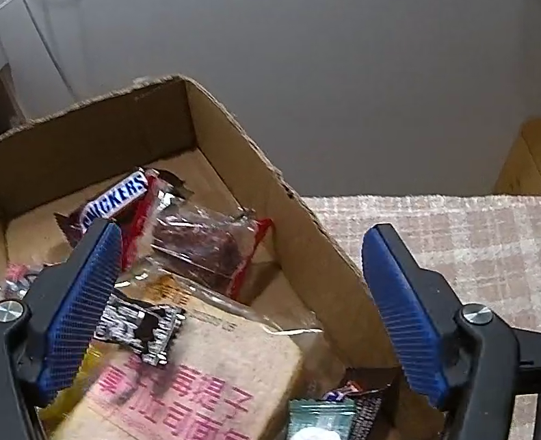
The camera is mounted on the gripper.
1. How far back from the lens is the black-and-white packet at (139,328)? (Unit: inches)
Its depth is about 6.7 in.
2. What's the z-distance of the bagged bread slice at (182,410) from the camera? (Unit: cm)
Roughly 15.7 cm.
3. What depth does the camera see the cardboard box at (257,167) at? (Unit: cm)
Somewhere near 21.6 cm.
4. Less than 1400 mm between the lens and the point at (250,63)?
yes
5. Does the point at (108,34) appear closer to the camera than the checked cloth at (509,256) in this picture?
no
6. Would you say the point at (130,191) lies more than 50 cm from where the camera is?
no
